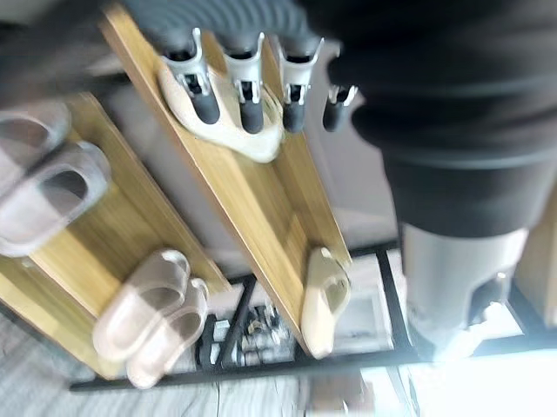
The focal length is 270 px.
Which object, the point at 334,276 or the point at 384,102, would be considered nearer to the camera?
the point at 384,102

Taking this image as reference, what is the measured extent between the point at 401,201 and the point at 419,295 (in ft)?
0.154

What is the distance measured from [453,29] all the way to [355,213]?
2.273 ft

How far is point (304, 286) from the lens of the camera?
0.571 m

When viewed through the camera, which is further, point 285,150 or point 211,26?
point 285,150

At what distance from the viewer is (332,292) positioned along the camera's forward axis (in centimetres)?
58.8

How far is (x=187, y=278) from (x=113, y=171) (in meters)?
0.301

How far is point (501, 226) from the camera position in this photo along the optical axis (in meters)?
0.071

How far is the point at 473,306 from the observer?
9.7cm

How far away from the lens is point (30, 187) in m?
0.438

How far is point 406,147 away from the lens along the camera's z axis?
6.6 centimetres

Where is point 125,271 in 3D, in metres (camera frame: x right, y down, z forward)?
(-0.349, 0.105, 0.603)

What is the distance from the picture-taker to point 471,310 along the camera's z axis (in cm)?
9.8

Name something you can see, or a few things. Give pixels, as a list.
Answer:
- angled slipper (230, 122)

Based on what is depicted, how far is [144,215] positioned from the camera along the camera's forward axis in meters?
0.667

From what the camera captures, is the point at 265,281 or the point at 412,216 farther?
the point at 265,281

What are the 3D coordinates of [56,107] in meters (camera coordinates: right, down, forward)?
(-0.395, -0.202, 0.474)

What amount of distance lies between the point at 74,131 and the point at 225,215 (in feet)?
1.354
